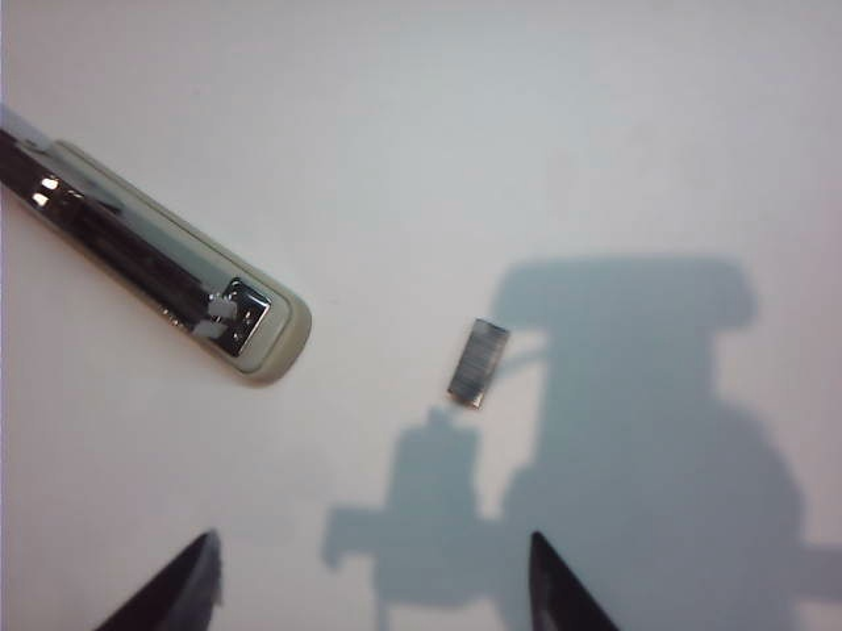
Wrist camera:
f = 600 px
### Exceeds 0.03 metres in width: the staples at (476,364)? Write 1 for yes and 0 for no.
0

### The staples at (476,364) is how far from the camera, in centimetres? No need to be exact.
about 22 centimetres

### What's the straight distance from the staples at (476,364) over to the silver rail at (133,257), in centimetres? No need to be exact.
about 14 centimetres

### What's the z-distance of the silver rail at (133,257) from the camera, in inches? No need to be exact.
about 9 inches

